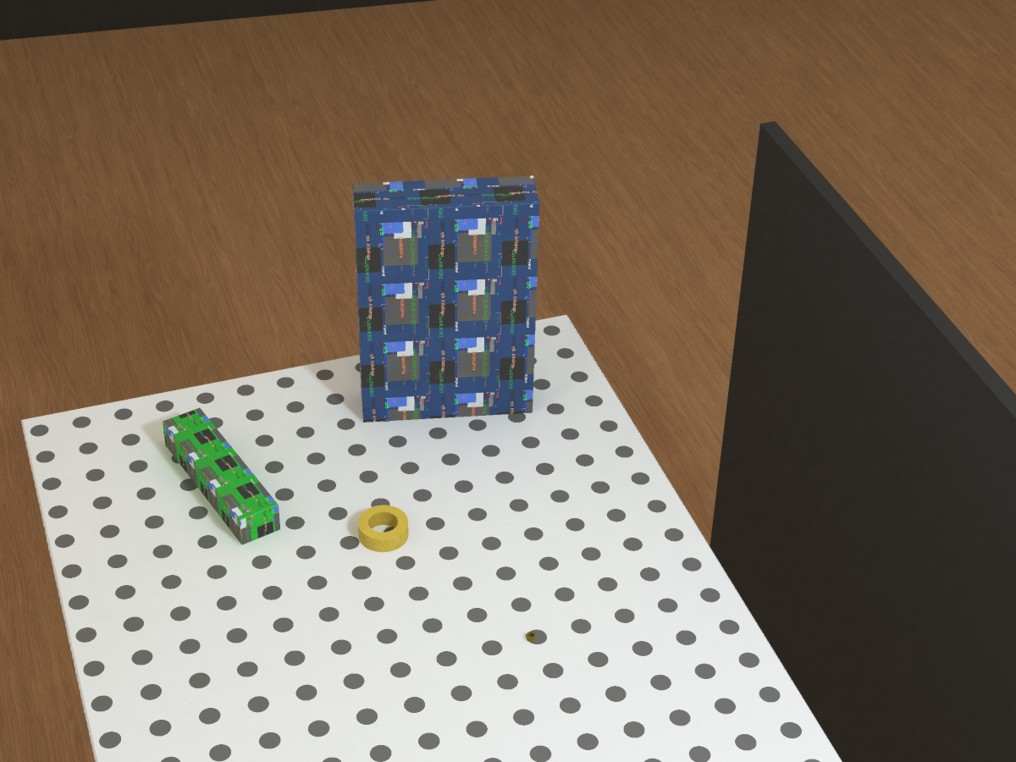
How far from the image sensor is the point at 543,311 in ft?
11.218

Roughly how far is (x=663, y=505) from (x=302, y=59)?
235.9cm

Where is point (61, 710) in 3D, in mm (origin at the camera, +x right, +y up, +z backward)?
(-639, -472, -2648)

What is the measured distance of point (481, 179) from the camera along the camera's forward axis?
2.014m

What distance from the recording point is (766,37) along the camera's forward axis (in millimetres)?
4267

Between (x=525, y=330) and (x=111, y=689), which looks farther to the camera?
(x=525, y=330)

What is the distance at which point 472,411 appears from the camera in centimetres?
214.9

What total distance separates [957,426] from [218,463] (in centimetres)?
79.3

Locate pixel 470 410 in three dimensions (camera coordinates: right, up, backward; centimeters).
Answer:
(-4.4, -3.4, -214.8)

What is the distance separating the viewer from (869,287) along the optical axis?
205.8 centimetres

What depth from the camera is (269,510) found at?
1973mm

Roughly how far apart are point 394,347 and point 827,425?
0.542 metres

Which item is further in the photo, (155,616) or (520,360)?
(520,360)

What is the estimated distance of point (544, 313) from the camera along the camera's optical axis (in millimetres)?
3415

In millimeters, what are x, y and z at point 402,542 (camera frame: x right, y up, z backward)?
(-113, -173, -1980)

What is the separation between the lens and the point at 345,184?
12.295 ft

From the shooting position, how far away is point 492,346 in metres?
2.093

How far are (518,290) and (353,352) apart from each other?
1.298m

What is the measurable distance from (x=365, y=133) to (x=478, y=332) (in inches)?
74.94

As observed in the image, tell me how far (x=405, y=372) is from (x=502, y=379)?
11.3 cm

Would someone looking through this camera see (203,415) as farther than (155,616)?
Yes
